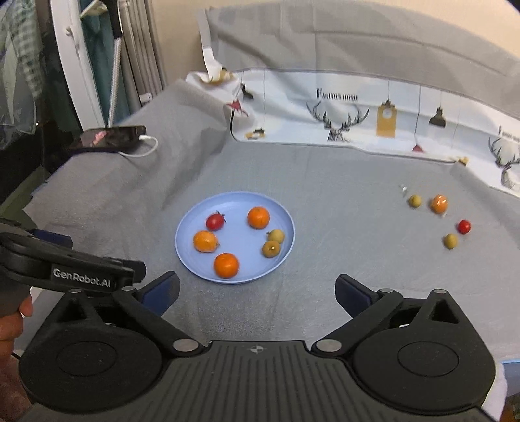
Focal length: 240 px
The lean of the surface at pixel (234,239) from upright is 88°.
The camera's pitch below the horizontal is 44°.
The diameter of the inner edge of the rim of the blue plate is 186 mm.
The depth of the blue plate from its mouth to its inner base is 21 mm.
